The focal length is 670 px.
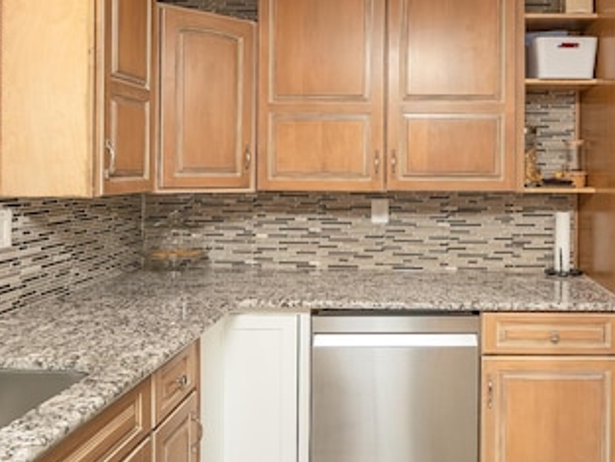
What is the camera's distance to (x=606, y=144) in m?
2.60

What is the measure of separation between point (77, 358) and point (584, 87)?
228 centimetres

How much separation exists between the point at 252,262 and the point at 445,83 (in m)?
1.23

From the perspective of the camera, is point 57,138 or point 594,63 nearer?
point 57,138

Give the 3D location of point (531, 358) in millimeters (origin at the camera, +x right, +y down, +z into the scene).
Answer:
(828, 470, 2436)

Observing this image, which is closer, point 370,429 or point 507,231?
point 370,429

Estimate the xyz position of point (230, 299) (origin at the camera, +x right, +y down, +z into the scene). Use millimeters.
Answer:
(-272, 247, 2545)

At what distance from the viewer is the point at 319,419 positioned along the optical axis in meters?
2.55

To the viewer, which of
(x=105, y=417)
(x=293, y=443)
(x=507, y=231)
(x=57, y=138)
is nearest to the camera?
(x=105, y=417)

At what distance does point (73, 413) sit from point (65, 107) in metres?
1.12

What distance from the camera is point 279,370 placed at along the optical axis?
2.57 metres

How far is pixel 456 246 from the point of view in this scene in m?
3.09

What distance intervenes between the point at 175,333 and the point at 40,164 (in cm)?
70

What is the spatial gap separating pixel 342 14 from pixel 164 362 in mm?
1650

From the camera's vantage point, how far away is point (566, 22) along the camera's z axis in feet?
9.37

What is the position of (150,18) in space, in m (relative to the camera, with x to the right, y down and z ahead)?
(-0.57, -0.79, 2.52)

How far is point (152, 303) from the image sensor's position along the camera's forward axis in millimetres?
2444

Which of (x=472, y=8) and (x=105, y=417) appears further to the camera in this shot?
(x=472, y=8)

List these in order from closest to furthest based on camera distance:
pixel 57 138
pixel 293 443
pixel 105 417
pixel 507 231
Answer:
pixel 105 417, pixel 57 138, pixel 293 443, pixel 507 231

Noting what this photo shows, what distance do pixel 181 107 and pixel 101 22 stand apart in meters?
0.57

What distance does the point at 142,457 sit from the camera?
1.78 metres

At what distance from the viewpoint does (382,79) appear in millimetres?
2765

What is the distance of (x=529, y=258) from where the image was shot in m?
3.04
